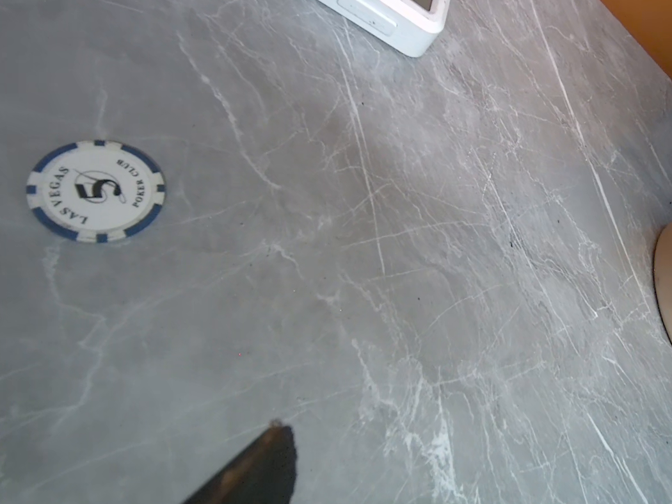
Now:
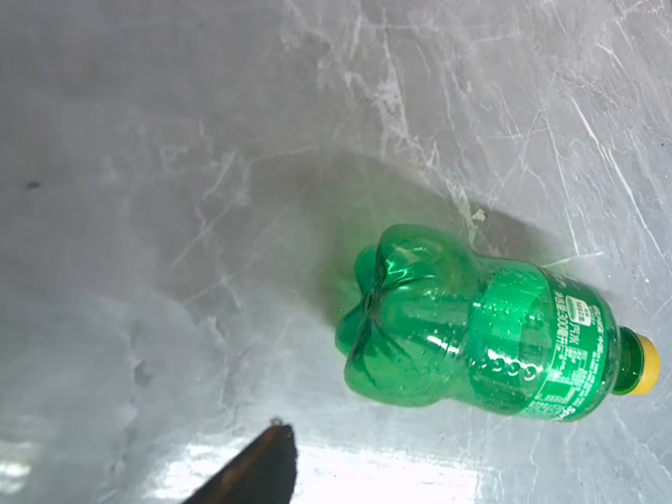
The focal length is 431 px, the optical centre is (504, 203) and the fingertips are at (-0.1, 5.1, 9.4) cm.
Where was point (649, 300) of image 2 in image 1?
out of view
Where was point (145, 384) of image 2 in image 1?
out of view
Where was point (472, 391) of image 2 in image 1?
out of view
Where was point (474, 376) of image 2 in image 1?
out of view
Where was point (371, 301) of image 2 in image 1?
out of view
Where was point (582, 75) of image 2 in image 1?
[593, 389]
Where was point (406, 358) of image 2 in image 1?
out of view
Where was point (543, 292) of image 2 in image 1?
out of view
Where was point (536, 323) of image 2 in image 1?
out of view
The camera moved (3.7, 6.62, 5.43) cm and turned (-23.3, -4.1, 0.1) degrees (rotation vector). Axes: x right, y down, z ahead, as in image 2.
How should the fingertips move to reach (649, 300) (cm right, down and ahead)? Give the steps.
Match in image 1: out of view, so can't triangulate
Depth ≈ 29.0 cm
Right of the camera ≈ 9.7 cm
Down from the camera ≈ 6.1 cm
Offset = (right, down, depth) - fingertips = (9.7, 6.1, 29.0) - (-0.1, 5.1, 9.4) = (9.8, 1.0, 19.6) cm
Between the fingers? no
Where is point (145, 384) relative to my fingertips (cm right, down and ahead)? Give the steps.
Match in image 1: out of view, so can't triangulate
Depth ≈ 14.7 cm
Right of the camera ≈ -12.3 cm
Down from the camera ≈ 5.8 cm
Offset = (right, down, depth) - fingertips = (-12.3, 5.8, 14.7) - (-0.1, 5.1, 9.4) = (-12.2, 0.7, 5.3) cm
Between the fingers? no
